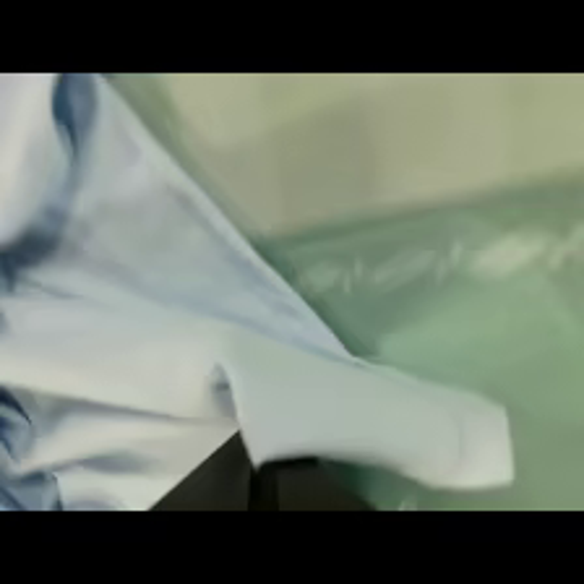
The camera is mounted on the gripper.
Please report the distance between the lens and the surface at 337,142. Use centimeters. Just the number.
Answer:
21.2
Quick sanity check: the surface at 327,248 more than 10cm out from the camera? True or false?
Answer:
True.
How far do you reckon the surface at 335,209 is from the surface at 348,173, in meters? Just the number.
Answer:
0.015
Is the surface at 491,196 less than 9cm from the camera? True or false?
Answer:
False.
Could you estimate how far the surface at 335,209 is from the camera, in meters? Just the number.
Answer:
0.223
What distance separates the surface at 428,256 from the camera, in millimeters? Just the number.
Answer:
211
